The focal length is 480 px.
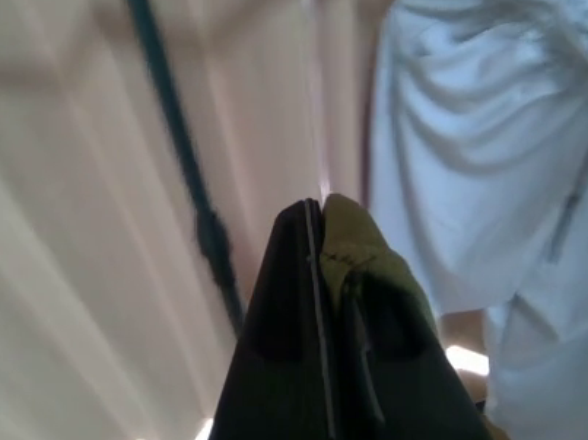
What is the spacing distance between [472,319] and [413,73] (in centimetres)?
62.8

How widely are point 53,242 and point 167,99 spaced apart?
392mm

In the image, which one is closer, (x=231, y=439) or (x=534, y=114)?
(x=231, y=439)

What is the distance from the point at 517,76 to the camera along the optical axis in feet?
1.616

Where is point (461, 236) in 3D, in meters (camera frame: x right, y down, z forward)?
(0.236, 0.024, 0.680)

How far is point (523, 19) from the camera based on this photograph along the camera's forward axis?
0.458m

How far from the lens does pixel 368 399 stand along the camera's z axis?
0.244 feet

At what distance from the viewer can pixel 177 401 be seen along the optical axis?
1.083 meters

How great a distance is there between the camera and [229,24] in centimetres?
55.8

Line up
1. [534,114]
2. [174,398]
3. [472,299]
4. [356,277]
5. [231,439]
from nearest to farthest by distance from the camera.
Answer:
[231,439] < [356,277] < [534,114] < [472,299] < [174,398]

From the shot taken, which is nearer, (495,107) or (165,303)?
(495,107)

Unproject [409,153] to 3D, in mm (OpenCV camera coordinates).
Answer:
(154, -90, 654)

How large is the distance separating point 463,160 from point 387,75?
144 mm

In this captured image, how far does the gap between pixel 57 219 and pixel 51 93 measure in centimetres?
17.5

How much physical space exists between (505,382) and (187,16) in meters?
0.751

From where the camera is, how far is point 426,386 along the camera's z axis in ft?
0.248

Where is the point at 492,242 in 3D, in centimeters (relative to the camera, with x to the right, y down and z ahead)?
(26.0, 3.0, 63.4)

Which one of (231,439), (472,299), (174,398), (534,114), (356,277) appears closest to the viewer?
(231,439)

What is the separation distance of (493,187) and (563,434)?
426 mm

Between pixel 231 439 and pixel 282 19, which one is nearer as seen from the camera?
pixel 231 439

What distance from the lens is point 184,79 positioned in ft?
1.958

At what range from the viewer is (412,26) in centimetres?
55.7

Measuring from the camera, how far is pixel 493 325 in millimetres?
743
